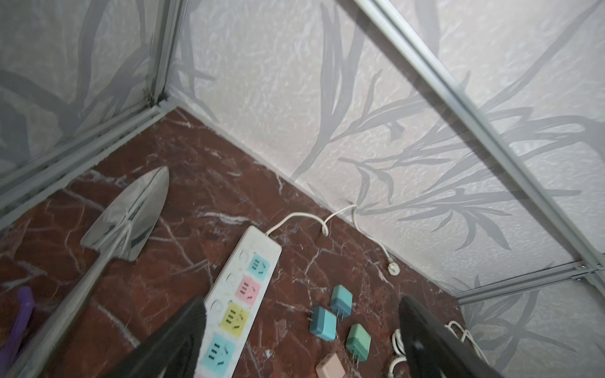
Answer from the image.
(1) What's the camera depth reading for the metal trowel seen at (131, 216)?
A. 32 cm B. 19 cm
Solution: A
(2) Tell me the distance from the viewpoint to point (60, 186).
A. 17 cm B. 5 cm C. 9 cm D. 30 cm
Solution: D
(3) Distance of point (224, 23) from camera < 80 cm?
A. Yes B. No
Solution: A
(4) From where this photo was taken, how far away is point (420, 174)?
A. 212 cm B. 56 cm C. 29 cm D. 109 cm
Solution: B
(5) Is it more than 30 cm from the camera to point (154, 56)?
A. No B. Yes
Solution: B
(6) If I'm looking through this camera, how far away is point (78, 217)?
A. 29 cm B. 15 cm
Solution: A
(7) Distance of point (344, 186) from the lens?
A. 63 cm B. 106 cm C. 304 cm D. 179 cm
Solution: A
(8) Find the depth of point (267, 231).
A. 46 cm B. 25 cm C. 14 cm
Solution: A
